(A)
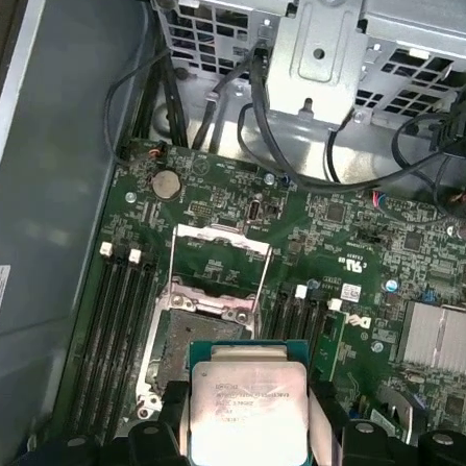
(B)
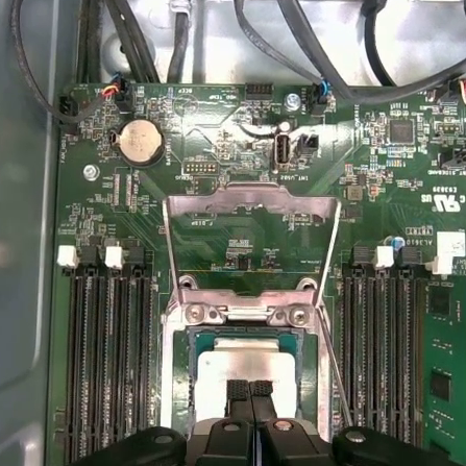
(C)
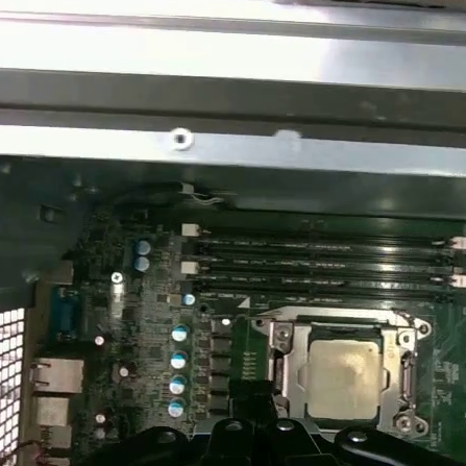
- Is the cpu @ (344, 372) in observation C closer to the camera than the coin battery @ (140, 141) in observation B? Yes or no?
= No
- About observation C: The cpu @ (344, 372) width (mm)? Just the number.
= 41
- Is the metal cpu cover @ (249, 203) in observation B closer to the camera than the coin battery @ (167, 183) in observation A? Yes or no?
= Yes
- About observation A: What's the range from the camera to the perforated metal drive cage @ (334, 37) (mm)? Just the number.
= 221
